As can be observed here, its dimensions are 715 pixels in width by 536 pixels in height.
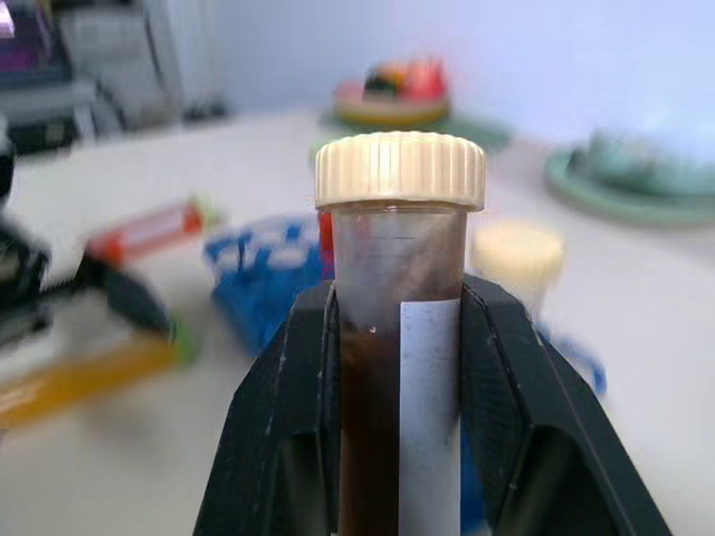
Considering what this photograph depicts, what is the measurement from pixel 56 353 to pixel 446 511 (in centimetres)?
30.0

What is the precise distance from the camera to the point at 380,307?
81mm

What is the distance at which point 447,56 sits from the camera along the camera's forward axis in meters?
0.736

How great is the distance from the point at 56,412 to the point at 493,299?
0.268m

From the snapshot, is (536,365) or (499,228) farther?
(499,228)

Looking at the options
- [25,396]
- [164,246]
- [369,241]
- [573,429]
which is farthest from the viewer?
[164,246]

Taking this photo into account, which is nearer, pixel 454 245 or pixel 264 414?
pixel 264 414

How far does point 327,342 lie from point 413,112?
0.705 metres

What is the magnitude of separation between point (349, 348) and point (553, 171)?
50.0 cm

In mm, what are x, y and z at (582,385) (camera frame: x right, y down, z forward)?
(34, 17, 64)

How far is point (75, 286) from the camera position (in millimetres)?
234

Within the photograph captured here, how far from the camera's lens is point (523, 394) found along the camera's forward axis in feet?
0.199

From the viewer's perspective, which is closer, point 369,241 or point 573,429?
point 573,429

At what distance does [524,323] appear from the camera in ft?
0.242

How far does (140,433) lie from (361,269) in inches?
8.44

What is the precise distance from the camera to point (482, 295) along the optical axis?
0.083 metres

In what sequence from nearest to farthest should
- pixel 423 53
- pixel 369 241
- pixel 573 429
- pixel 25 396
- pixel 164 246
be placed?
pixel 573 429 → pixel 369 241 → pixel 25 396 → pixel 164 246 → pixel 423 53

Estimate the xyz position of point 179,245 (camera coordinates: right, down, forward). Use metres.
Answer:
(-0.162, -0.021, 0.416)

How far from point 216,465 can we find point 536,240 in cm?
15.2

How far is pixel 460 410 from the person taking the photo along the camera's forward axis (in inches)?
3.39

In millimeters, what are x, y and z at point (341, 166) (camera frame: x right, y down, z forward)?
(-2, -18, 79)

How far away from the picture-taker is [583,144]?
0.614m

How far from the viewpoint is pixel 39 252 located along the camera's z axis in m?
0.218
